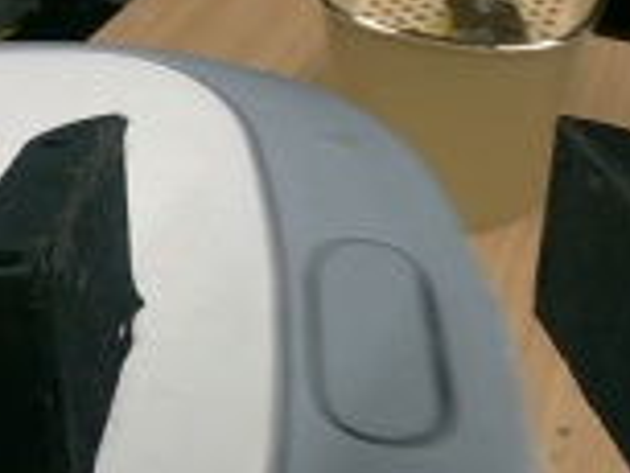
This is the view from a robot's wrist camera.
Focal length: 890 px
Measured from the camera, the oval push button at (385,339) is 14.1 centimetres away.
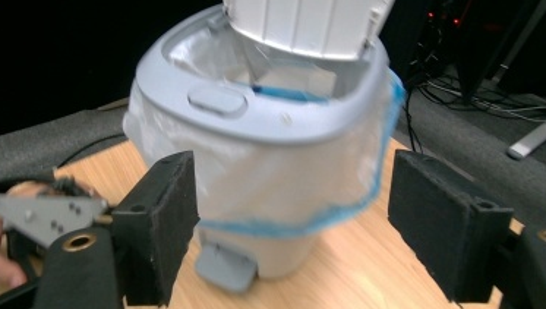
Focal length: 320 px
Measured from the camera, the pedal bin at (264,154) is 20.5 centimetres away.
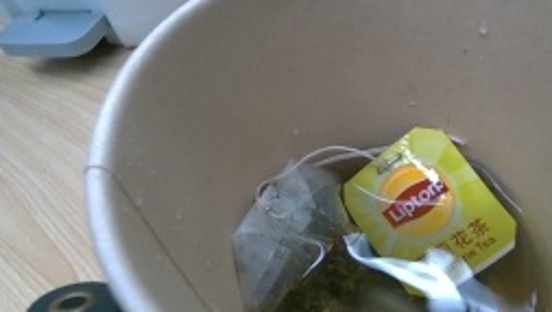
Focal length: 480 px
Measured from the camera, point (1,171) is 29.7 centimetres away.
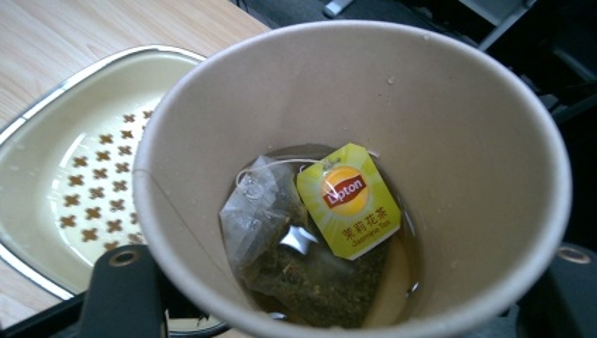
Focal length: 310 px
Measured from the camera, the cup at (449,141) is 9.8 centimetres away.
